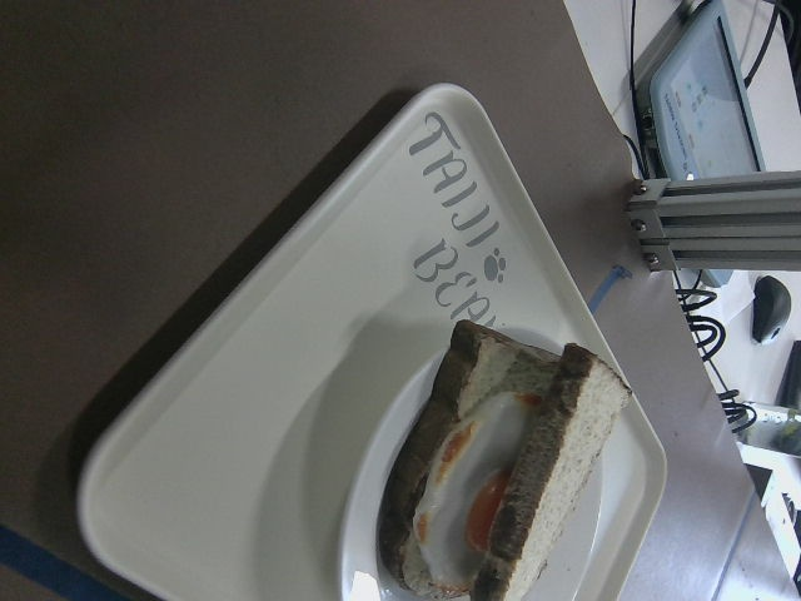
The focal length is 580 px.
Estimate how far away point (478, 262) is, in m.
0.338
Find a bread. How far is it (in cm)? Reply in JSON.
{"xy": [580, 395], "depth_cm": 26.5}
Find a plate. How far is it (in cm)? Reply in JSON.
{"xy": [366, 581], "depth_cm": 28.9}
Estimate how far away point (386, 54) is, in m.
0.302
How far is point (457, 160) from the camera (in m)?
0.326
